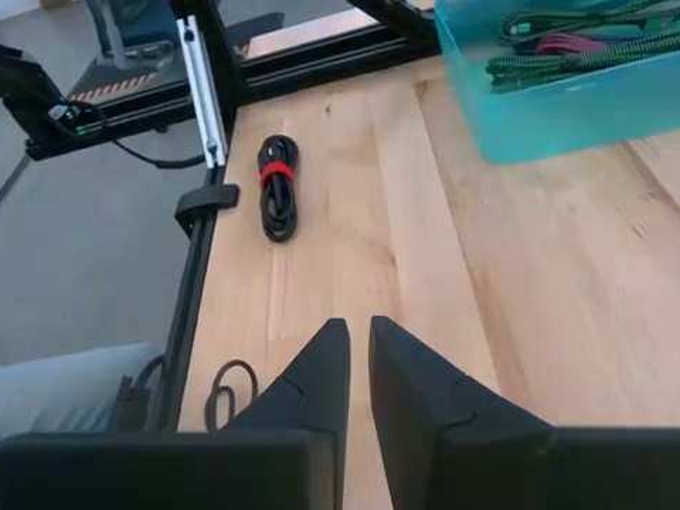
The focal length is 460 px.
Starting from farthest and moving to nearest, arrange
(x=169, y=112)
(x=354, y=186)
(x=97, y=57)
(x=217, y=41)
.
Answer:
1. (x=97, y=57)
2. (x=169, y=112)
3. (x=217, y=41)
4. (x=354, y=186)

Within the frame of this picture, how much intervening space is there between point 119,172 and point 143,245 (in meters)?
0.594

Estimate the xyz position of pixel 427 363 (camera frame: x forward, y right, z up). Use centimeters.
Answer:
(8.1, 1.5, -1.9)

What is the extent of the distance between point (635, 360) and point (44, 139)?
2.081ft

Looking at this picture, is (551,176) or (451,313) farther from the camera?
(551,176)

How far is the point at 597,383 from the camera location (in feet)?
0.807

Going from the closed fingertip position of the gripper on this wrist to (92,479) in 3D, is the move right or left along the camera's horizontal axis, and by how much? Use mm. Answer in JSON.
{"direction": "left", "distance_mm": 24}

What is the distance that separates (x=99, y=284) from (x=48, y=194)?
0.817 metres

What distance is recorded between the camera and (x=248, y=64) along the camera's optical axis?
54.6 cm

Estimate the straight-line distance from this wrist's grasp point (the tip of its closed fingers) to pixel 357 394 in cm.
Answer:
17.3

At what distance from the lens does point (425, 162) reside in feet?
1.285

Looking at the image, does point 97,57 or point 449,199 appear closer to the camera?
point 449,199

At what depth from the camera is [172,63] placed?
2.280m

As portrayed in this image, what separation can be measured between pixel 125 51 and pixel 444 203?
7.819ft

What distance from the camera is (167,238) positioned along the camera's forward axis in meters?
1.639

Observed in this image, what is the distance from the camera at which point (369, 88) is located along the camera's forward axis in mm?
491

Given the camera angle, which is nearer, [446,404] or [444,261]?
[446,404]

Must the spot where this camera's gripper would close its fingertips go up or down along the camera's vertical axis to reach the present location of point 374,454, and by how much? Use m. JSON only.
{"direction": "down", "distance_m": 0.087}

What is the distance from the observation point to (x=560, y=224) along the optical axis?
0.318 m

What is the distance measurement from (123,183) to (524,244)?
1.995m

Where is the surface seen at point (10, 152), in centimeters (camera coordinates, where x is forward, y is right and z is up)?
(248.6, -185.2, 57.8)

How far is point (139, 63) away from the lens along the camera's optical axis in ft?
7.571

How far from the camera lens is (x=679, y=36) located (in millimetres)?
361

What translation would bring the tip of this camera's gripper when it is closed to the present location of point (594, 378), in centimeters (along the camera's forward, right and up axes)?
(13.8, 12.9, -4.6)

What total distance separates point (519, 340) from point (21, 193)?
2516 mm

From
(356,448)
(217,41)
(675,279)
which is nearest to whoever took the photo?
(356,448)

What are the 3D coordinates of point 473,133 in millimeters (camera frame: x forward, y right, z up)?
(388, 110, 100)
